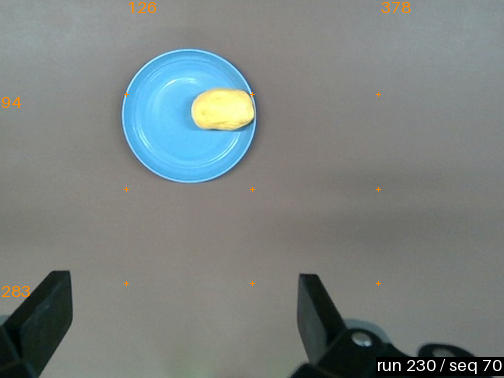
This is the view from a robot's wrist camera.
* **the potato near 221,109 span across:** 0.059 metres.
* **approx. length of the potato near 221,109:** 0.090 metres.
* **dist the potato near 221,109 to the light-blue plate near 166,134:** 0.101 metres.
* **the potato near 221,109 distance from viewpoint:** 0.549 metres.
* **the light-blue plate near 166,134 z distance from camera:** 0.594 metres.
